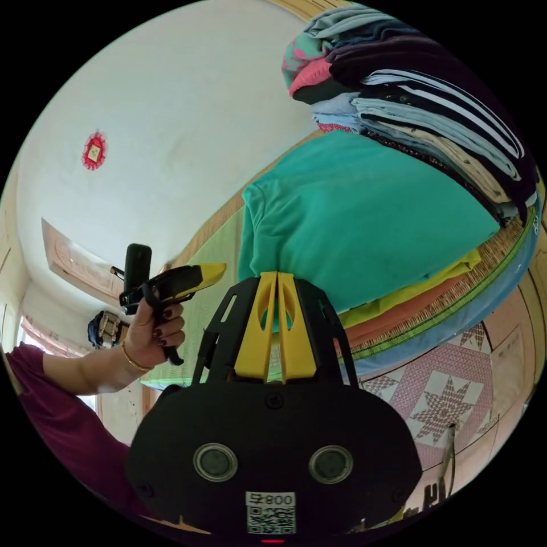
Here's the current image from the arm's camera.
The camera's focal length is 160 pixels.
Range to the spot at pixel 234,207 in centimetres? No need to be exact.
101 centimeters
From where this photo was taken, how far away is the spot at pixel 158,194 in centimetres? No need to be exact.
97 centimeters
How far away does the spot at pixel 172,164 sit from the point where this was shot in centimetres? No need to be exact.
84 centimeters
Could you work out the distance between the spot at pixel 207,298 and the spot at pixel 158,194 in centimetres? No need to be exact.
102 centimeters
